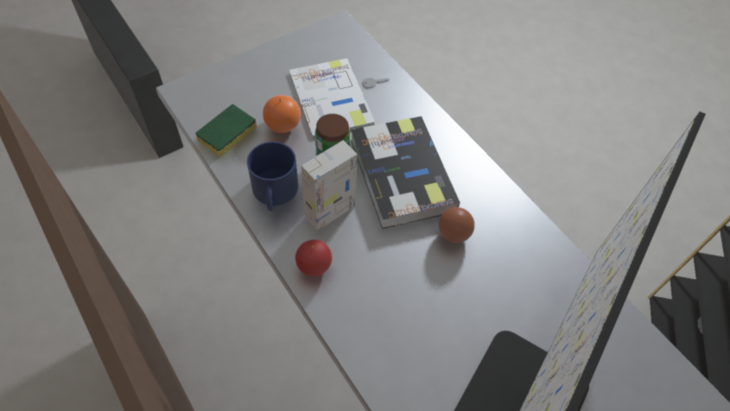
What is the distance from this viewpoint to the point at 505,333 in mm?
1043

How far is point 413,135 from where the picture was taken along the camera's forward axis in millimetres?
1247

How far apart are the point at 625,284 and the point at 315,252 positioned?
559 millimetres

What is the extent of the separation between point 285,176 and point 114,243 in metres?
1.28

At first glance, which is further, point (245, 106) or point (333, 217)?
point (245, 106)

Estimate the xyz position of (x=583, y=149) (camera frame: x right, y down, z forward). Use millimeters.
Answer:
(885, -226, 2475)

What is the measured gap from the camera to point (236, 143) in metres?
1.26

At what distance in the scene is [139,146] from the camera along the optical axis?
239.4 cm

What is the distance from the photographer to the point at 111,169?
91.58 inches

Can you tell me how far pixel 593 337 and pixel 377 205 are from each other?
58.7 cm

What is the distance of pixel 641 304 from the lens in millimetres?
2103

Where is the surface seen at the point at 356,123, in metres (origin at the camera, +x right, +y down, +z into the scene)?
(-0.018, -0.175, 1.292)

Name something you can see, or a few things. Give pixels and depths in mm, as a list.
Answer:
- ball (456, 224): 1100 mm
- book (403, 172): 1195 mm
- box (329, 185): 1060 mm
- sponge (225, 129): 1248 mm

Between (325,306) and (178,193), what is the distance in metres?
1.38

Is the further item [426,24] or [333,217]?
[426,24]

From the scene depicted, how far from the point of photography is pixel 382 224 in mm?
1157

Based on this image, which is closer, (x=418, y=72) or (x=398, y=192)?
(x=398, y=192)

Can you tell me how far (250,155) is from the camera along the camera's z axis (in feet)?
3.76
